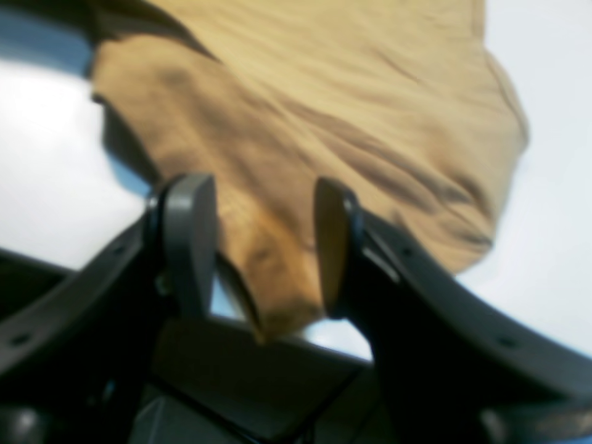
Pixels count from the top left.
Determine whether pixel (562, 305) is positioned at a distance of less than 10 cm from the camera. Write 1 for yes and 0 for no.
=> 0
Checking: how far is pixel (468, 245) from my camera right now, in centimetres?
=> 16.7 cm
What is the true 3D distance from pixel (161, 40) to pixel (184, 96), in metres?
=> 0.025 m
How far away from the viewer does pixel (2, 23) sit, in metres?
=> 0.123 m
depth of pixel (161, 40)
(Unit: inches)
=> 5.0 in
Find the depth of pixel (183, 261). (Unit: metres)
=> 0.078 m
